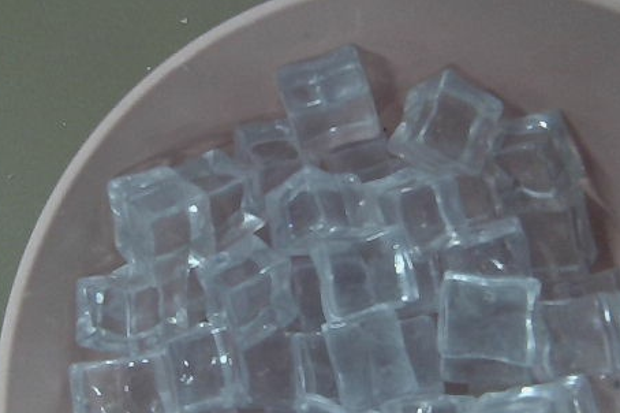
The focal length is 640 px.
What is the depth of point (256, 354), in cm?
17.9
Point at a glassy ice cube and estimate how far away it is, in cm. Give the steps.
Location: (122, 395)
Endpoints: (72, 403), (174, 392)
Span in the image = sqrt((174 - 72)**2 + (403 - 392)**2) = 103 px
True span ~ 2.7 cm
Depth = focal length * true span / span in the image = 640 * 2.7 / 103 = 16.8 cm
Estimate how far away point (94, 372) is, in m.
0.17
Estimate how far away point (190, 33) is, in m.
0.27
